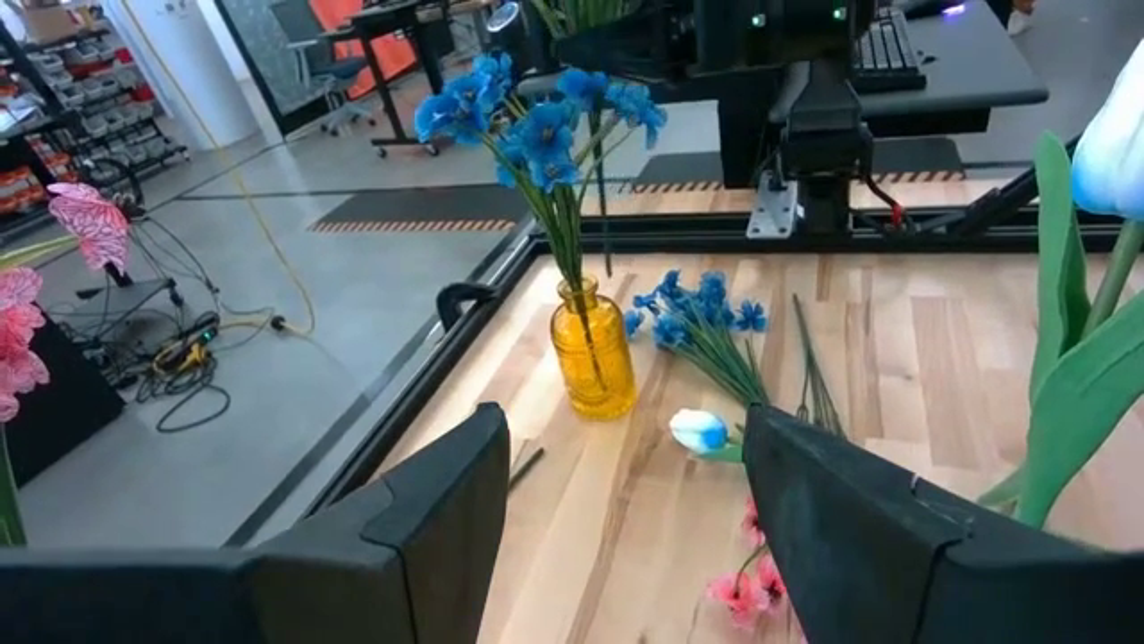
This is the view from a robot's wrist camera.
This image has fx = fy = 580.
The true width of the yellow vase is 2 in.
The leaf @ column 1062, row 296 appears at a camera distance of 6 in.
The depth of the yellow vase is 19 in.
